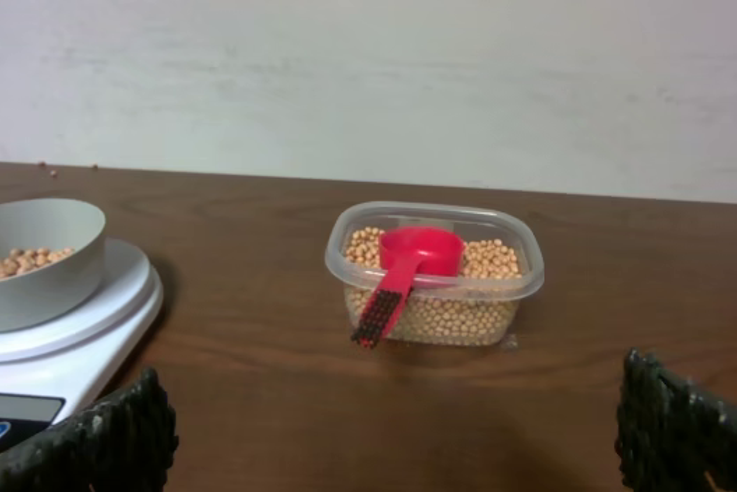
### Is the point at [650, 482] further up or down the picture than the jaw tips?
The point at [650, 482] is further down in the picture.

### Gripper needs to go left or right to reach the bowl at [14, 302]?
Relative to the end effector, the bowl at [14, 302] falls on the left.

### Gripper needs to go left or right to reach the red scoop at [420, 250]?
Relative to the end effector, the red scoop at [420, 250] falls on the right.

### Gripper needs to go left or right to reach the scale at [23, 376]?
Relative to the end effector, the scale at [23, 376] falls on the left.

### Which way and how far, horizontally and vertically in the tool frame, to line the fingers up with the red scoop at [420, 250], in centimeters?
In the gripper frame, pointing the fingers straight at the red scoop at [420, 250] calls for a shift of 2.6 centimeters right and 7.2 centimeters down.

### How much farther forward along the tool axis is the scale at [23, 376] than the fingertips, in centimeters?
Ignoring sideways offset, the scale at [23, 376] is ahead of the fingertips along the approach axis by 14.8 centimeters.

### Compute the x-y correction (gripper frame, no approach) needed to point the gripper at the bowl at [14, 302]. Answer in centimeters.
To line the gripper up with the bowl at [14, 302] in its own frame, it should move 22.5 centimeters left and 7.1 centimeters down.

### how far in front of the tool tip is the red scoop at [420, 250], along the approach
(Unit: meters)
The forward distance from the fingertips along the approach axis to the red scoop at [420, 250] is 0.240 meters.

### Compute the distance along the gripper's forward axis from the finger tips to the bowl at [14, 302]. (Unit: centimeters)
The axial distance from the jaws to the bowl at [14, 302] is 16.1 centimeters.

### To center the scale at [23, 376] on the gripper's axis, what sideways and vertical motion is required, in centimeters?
To line the gripper up with the scale at [23, 376] in its own frame, it should move 22.6 centimeters left and 11.7 centimeters down.

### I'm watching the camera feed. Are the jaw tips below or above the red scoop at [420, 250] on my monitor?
The jaw tips appear below the red scoop at [420, 250] in the image.

